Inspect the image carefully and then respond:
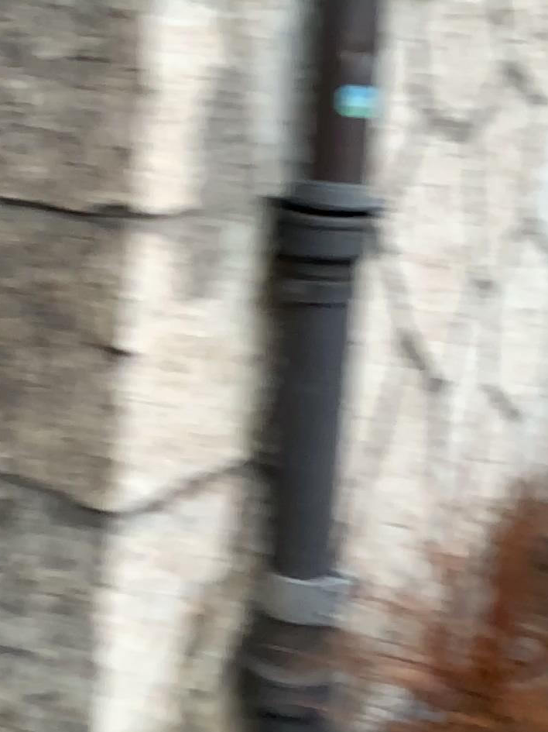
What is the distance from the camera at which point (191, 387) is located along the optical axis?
159cm

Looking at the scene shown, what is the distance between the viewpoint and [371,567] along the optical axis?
191 centimetres

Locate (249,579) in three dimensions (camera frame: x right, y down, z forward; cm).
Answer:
(-4, 31, 185)

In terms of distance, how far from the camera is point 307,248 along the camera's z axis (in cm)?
175

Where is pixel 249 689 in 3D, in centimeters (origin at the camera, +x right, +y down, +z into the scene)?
(-4, 49, 193)

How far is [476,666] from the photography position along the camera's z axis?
1918 mm

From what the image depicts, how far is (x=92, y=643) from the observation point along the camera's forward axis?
166cm

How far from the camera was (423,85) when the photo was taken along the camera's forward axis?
1.94 metres

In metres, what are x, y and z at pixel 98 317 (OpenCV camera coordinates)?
(-0.22, -0.06, 1.55)

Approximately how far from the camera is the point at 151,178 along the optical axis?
4.81 ft

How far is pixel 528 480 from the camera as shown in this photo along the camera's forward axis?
2.89 metres

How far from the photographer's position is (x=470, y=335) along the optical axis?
2406mm
